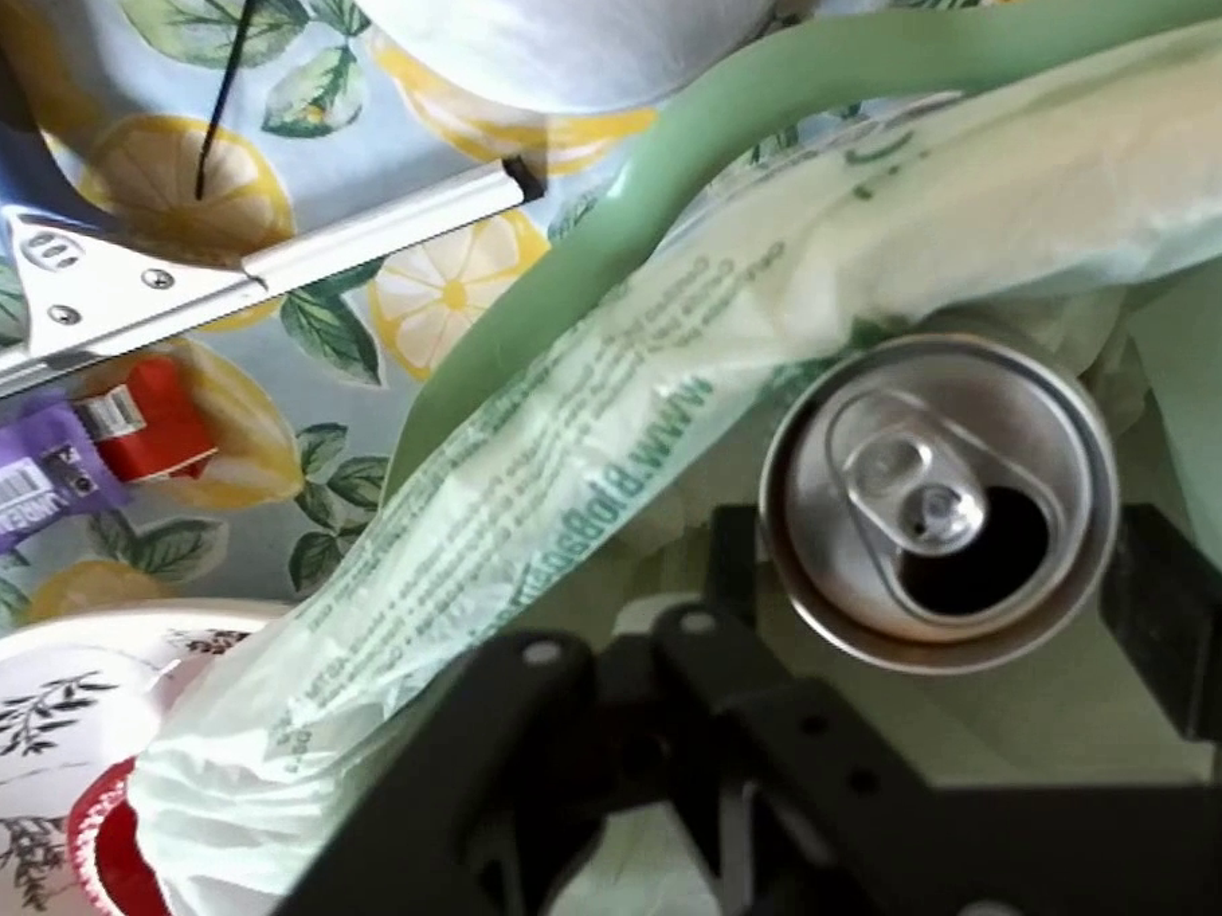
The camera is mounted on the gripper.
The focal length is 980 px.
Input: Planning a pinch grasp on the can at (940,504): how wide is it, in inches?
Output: 2.2 inches
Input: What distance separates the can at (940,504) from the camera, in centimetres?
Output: 15.2 centimetres
